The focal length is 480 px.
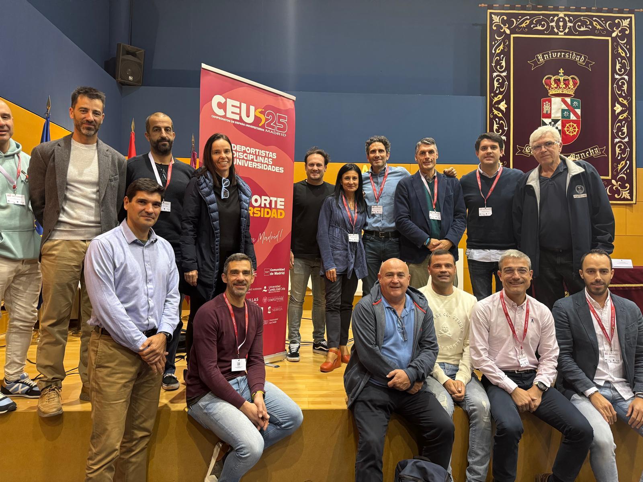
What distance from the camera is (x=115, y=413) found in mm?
2168

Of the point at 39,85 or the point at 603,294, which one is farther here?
the point at 39,85

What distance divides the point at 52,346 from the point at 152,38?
569 cm

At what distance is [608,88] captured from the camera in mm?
6684

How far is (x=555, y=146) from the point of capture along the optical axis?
3248mm

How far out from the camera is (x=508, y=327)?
2.71 m

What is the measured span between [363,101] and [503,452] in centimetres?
524

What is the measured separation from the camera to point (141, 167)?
2.88 m

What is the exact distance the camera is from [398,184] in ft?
11.8

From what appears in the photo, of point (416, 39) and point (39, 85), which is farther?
point (416, 39)

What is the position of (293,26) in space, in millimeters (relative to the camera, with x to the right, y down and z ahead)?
(-410, -3150, 6977)

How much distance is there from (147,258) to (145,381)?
61 cm

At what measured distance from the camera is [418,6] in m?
7.05

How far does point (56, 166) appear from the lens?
2.53m

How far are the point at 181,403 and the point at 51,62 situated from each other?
13.5 feet

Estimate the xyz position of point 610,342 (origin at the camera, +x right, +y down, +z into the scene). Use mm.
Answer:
(1685, 591, 2771)

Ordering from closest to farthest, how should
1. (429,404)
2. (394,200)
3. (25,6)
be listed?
(429,404)
(394,200)
(25,6)

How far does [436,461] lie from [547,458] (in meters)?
0.79

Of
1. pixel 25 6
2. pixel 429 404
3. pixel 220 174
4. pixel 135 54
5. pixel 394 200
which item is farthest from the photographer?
pixel 135 54

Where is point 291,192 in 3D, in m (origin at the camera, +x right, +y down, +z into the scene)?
(-0.24, -0.40, 3.87)

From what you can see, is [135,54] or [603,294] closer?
[603,294]

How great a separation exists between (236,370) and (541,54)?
6429 millimetres

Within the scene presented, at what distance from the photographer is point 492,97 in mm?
6738
